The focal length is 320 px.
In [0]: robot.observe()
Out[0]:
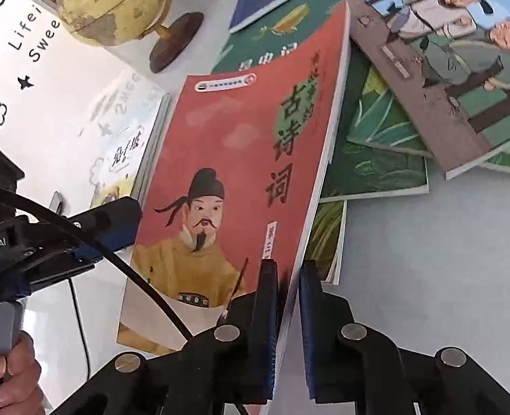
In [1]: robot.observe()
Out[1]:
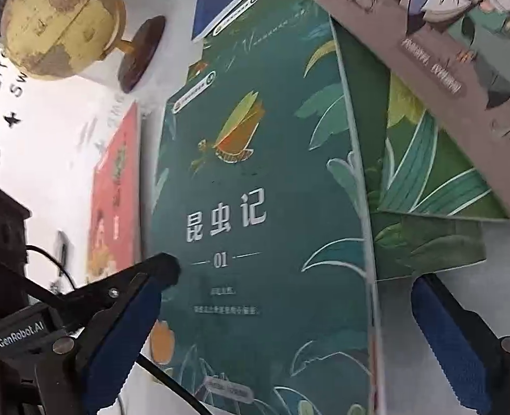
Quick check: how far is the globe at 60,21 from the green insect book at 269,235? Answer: around 38.5 cm
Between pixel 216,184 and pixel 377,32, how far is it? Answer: around 12.0 cm
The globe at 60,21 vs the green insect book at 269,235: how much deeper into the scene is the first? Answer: around 15.2 cm
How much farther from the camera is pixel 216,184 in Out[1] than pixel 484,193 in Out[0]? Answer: 6.2 cm
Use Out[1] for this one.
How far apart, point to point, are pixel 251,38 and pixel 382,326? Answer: around 18.8 cm
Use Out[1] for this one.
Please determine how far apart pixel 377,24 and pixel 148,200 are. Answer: around 25.2 cm
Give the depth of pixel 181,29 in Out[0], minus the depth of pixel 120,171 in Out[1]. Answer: 13.0 cm
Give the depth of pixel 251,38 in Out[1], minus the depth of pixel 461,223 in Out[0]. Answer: 6.6 cm
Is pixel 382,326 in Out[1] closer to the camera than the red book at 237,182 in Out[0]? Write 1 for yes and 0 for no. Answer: 1
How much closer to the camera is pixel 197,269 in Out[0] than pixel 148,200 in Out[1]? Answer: 12.1 cm
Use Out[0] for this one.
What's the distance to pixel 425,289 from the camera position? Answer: around 13.2 cm
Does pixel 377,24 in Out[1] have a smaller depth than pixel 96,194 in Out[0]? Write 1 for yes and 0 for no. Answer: 1
